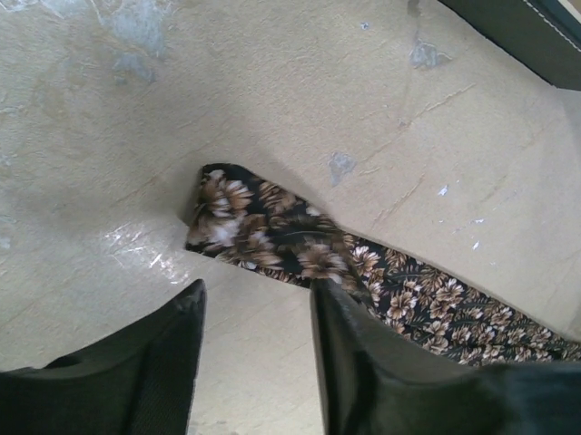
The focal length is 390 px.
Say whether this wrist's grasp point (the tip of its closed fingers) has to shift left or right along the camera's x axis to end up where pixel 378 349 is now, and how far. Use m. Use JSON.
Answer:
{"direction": "right", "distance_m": 0.028}

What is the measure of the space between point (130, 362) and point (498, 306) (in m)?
0.341

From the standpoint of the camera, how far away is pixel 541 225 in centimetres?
32.2

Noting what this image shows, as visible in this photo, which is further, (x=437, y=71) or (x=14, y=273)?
(x=437, y=71)

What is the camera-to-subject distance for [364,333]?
9.3 centimetres

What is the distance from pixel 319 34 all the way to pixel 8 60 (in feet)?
0.371

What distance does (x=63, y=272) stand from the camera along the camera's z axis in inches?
6.15

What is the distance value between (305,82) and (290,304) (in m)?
0.121

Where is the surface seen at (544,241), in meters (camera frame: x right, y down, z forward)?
(0.219, 0.021, 0.337)

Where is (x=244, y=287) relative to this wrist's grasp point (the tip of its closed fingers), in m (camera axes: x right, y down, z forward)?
(-0.015, 0.010, 0.056)

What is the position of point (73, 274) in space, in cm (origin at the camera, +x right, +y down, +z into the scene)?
(-8.9, 2.3, 15.8)

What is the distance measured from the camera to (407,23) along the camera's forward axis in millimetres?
182

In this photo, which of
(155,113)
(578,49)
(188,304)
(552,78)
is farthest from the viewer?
(552,78)

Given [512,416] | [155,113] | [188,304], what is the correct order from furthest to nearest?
1. [155,113]
2. [188,304]
3. [512,416]

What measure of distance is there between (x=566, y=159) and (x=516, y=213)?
5.6 centimetres

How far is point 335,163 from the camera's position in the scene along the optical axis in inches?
7.74

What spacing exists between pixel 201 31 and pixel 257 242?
0.089 metres

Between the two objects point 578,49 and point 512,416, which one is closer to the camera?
point 512,416

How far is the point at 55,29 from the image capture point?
0.123 metres

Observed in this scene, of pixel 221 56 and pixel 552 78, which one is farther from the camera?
pixel 552 78

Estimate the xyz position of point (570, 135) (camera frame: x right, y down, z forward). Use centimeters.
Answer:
(20.6, -6.0, 28.7)

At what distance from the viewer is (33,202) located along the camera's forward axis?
0.461 ft

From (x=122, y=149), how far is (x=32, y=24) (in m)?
0.047

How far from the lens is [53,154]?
137mm

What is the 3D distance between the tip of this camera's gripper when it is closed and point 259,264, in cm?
3.7

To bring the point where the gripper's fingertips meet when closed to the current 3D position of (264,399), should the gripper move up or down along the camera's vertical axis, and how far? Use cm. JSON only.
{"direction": "down", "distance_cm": 9.1}

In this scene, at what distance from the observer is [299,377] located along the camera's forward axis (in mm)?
258
